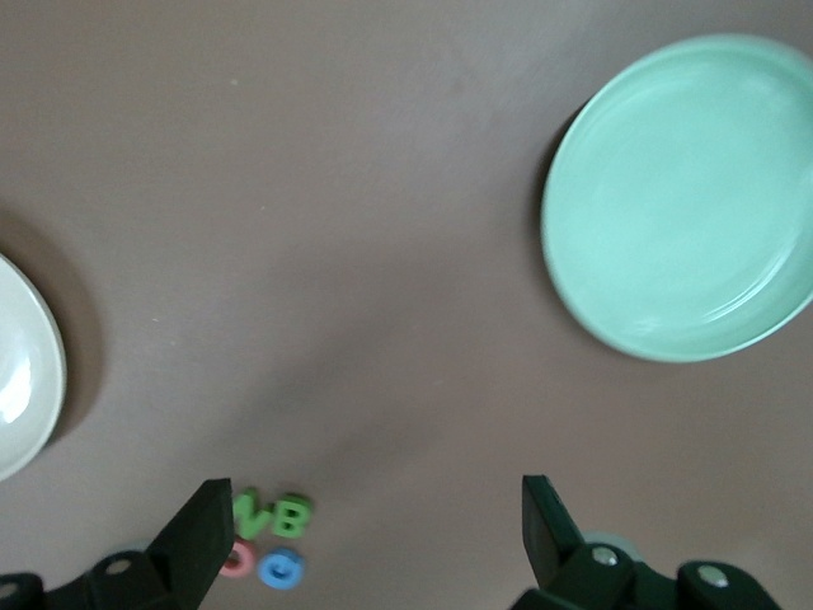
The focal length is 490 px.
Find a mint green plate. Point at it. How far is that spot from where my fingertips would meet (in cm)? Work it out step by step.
Where the fingertips would meet: pixel (377, 486), depth ≈ 16.4 cm
Mint green plate: pixel (678, 202), depth ≈ 32.8 cm
Forward = object depth − fingertip depth = 32.8 − 16.4 = 16.4 cm
Right of the fingertips ≈ 19.2 cm
Down from the fingertips ≈ -13.0 cm
Total distance = √(forward² + right² + down²) = √(16.4² + 19.2² + (-13.0)²) = 28.4 cm
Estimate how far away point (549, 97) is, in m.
0.316
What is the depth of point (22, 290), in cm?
33.4
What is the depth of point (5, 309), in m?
0.339
